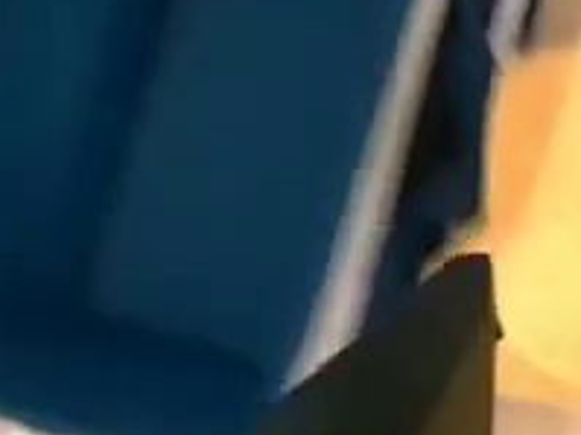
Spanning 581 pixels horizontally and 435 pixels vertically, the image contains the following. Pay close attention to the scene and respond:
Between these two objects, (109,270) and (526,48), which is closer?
(526,48)

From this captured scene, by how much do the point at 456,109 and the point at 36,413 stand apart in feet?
0.634

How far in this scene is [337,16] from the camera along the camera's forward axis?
51.0 centimetres

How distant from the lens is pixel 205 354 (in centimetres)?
49.5

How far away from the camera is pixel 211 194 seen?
530 mm

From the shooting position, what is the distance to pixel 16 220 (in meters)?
0.538

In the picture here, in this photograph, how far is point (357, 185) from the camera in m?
0.323

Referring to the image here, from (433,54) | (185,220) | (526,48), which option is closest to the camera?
(433,54)

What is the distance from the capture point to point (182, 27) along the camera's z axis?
57.6 cm

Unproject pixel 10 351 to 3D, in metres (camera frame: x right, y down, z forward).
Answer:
(-0.121, 0.059, 0.463)

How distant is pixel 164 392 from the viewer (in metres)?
0.420

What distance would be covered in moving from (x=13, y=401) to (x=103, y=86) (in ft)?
0.717

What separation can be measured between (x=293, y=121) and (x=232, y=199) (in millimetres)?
53

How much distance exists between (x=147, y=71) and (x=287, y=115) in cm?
10.4

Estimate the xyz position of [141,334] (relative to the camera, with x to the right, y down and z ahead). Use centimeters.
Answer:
(-7.4, 6.0, 52.7)

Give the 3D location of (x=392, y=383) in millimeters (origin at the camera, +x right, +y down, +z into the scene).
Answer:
(8, 13, 74)

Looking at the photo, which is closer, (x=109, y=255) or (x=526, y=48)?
(x=526, y=48)

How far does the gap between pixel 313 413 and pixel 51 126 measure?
1.616 ft

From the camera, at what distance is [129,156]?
1.879 feet

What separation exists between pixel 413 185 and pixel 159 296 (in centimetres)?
22.2

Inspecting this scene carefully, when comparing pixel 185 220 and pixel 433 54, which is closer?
pixel 433 54

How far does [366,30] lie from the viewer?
496mm

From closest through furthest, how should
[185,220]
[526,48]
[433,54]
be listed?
[433,54] < [526,48] < [185,220]
